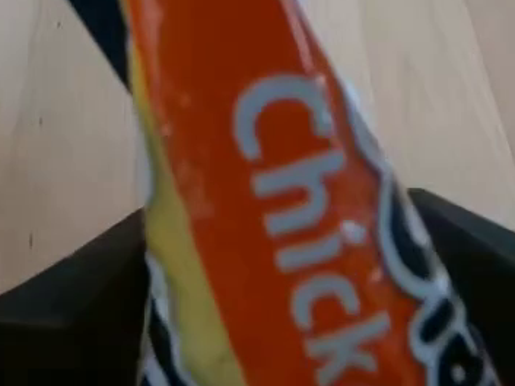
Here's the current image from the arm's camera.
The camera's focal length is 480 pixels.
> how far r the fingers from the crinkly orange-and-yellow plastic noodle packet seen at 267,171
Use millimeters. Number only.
54
